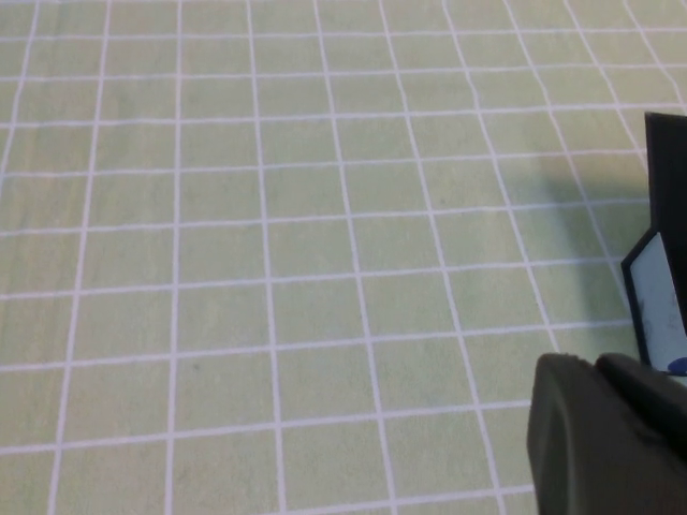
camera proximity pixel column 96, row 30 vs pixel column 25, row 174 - Pixel column 25, row 174
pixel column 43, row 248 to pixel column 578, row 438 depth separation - 0.266 meters
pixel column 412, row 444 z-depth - 0.309 meters
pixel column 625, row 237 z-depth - 0.387 meters
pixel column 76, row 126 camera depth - 0.397 meters
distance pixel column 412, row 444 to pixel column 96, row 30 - 0.343 meters
